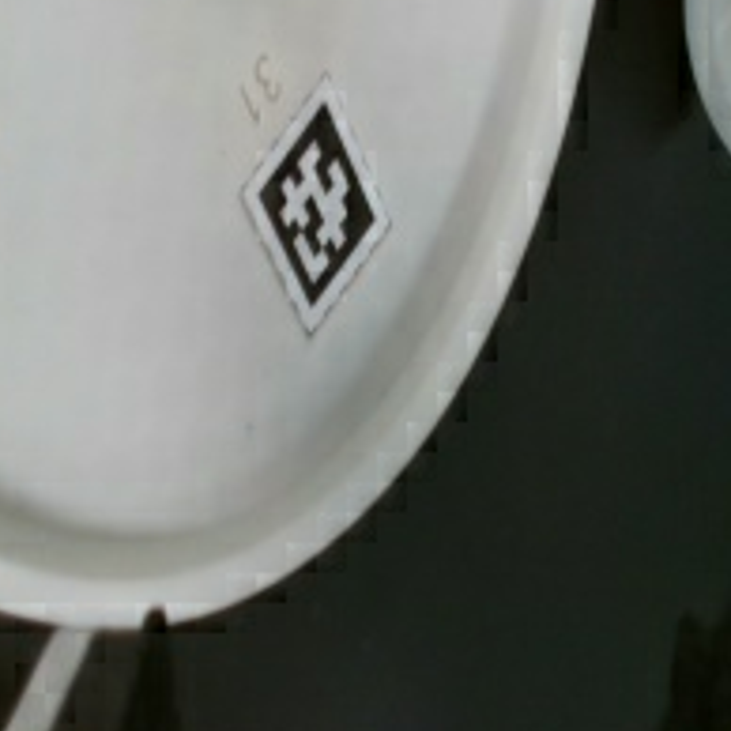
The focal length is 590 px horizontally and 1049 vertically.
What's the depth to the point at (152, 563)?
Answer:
148 millimetres.
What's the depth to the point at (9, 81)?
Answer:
129 millimetres.
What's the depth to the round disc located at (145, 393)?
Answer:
142 millimetres.
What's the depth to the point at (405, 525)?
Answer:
161 millimetres.
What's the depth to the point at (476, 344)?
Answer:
154 millimetres.
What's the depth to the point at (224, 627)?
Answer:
157 millimetres.
